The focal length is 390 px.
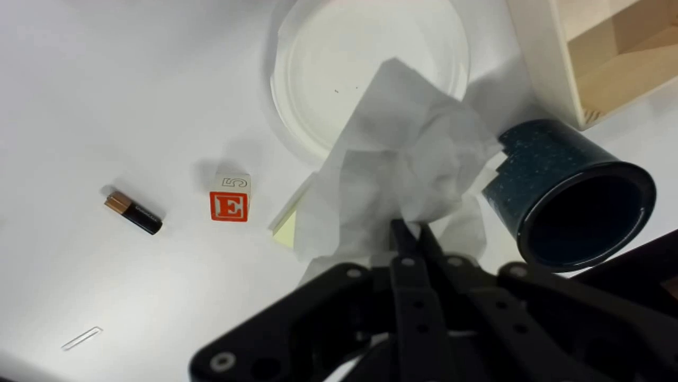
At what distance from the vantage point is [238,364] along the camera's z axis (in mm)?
84

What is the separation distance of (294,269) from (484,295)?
0.325m

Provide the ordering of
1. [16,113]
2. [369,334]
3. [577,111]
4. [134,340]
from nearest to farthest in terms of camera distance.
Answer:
1. [369,334]
2. [577,111]
3. [16,113]
4. [134,340]

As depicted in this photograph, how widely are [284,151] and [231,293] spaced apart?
18.1 centimetres

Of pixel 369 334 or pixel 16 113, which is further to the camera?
pixel 16 113

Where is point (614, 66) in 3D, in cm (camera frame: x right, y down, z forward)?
(21.9, -10.1, 31.1)

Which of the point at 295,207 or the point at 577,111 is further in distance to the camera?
the point at 295,207

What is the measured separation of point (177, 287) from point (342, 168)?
1.049 ft

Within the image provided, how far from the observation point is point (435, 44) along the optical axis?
0.289 m

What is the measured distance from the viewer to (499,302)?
9.8 centimetres

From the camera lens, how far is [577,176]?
265mm

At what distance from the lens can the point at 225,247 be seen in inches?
15.06

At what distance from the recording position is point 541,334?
0.283 ft

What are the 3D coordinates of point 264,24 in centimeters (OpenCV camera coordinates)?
(-5.4, -12.0, 27.6)

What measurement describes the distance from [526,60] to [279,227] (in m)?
0.251

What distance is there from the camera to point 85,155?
1.032 feet

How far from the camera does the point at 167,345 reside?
0.454 metres

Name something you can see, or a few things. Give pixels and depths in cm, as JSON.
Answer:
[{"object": "crumpled white serviette", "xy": [384, 136], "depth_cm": 15.3}, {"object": "white tabletop", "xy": [175, 286], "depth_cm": 40.4}, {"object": "round white plate", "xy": [345, 58], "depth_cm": 29.0}]
